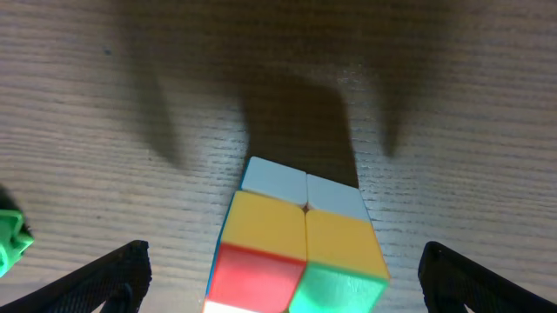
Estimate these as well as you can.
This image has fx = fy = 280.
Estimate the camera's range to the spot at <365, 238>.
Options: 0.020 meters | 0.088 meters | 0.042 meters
0.088 meters
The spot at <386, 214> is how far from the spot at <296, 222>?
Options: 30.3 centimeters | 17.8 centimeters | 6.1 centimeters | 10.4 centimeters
6.1 centimeters
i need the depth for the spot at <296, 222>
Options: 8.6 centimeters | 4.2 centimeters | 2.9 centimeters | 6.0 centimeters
8.6 centimeters
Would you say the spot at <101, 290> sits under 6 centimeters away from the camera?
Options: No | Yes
No
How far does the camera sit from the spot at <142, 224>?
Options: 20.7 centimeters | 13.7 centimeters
13.7 centimeters
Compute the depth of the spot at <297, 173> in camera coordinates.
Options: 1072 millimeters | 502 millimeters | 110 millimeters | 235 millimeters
110 millimeters
